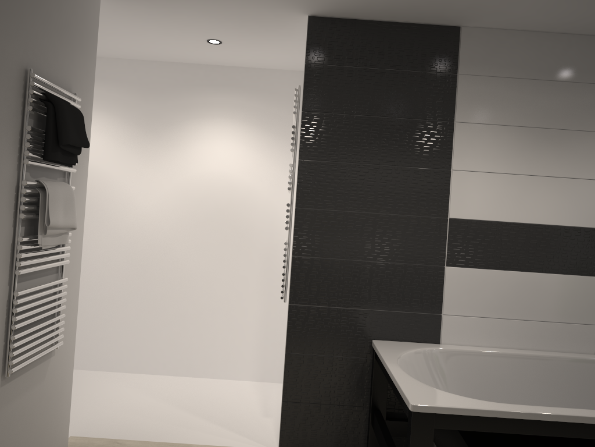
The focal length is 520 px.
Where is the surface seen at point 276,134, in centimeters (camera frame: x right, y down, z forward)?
(-17, -59, 419)

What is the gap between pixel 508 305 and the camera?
2.99 meters

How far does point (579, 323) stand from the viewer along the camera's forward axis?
2994mm

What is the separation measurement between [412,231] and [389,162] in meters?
0.42

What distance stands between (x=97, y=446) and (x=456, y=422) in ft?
6.61

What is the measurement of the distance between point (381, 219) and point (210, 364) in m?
2.05

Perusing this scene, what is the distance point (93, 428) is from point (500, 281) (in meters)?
2.58

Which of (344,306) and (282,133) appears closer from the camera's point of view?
(344,306)

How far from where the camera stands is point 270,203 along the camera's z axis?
418 cm

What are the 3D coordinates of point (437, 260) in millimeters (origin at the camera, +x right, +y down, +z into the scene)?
(814, 312, 2986)

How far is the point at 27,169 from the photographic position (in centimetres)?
222

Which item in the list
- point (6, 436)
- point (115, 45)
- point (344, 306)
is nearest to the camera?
point (6, 436)

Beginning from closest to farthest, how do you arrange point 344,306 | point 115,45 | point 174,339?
1. point 344,306
2. point 115,45
3. point 174,339

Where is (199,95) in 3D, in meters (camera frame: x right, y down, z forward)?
(-0.80, -0.90, 4.19)

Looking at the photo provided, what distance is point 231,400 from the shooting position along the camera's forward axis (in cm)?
371

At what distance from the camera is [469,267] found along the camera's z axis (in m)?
2.99

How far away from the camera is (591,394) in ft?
9.42

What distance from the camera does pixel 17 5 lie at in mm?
2068

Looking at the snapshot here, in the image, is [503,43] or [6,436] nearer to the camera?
[6,436]

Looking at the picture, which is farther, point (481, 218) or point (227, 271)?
point (227, 271)

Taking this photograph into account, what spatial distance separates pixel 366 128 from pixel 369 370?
140cm

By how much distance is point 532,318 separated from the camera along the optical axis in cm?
299

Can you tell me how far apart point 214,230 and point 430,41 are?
2.19 metres
